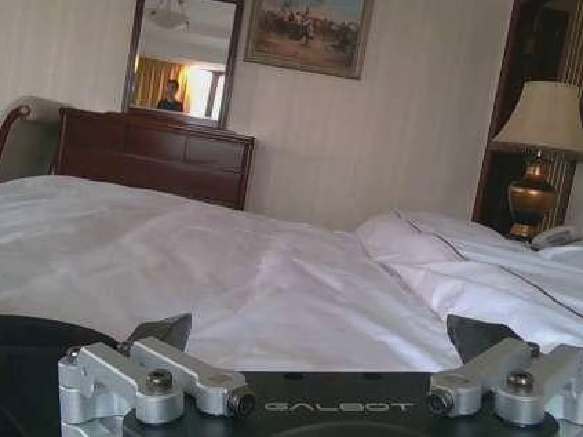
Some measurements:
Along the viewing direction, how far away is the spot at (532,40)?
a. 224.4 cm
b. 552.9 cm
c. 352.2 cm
c
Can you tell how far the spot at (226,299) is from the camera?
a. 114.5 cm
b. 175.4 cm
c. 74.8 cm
c
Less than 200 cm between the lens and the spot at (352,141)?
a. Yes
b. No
b
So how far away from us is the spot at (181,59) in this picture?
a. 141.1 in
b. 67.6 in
a
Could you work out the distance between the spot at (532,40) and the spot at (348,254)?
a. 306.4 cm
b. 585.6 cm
a
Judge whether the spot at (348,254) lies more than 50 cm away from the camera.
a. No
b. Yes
b
